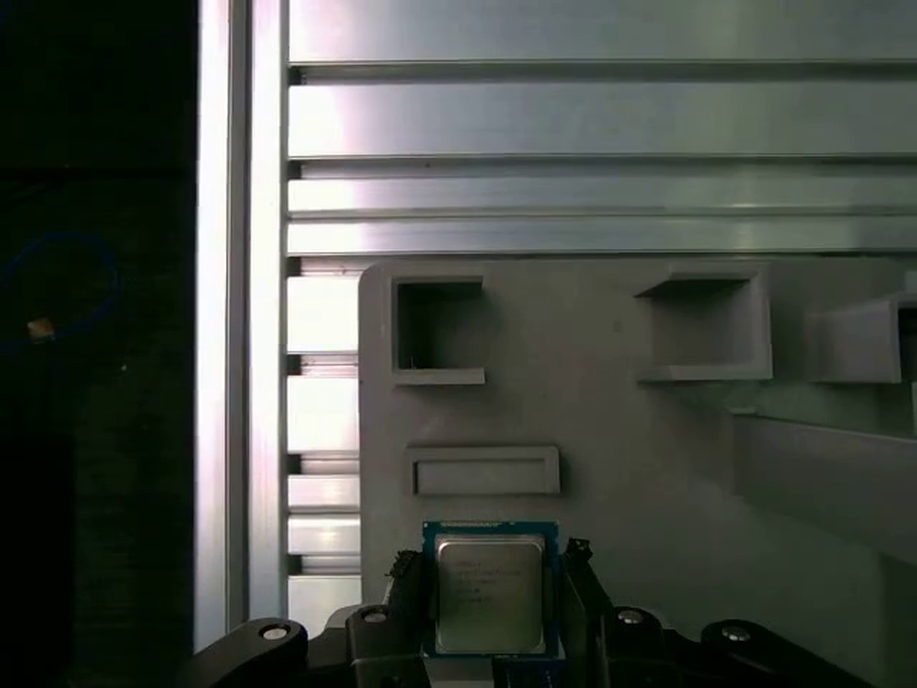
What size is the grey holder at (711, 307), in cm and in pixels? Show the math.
Actual span: about 4.0 cm
Edge pixels: (702, 262), (705, 379)
Apparent span = sqrt((705 - 702)^2 + (379 - 262)^2) = 117 px
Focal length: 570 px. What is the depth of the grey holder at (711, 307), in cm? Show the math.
Depth = focal length * actual span / apparent span = 570 * 4.0 / 117 = 19.5 cm
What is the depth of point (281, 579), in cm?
22.8
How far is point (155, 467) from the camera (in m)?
1.078
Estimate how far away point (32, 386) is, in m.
1.086
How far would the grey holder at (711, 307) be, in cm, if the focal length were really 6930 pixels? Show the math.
Depth = focal length * actual span / apparent span = 6930 * 4.0 / 117 = 236.9 cm
